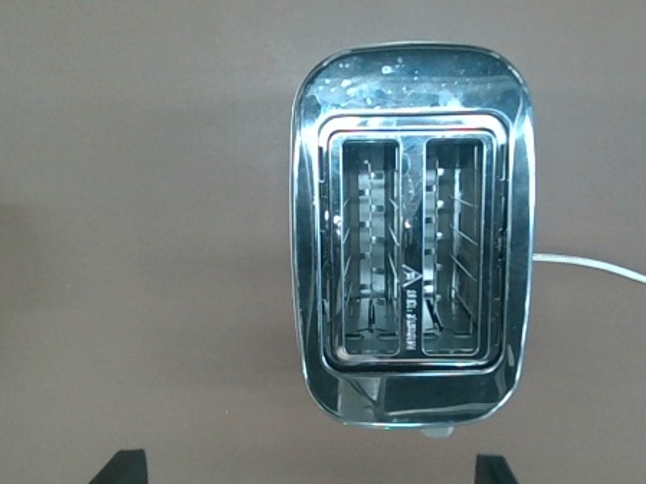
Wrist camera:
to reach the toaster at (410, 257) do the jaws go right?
yep

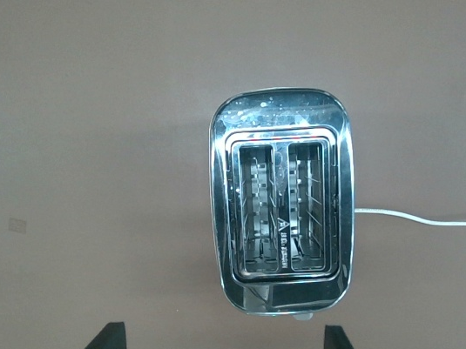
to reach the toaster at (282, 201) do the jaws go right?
yep

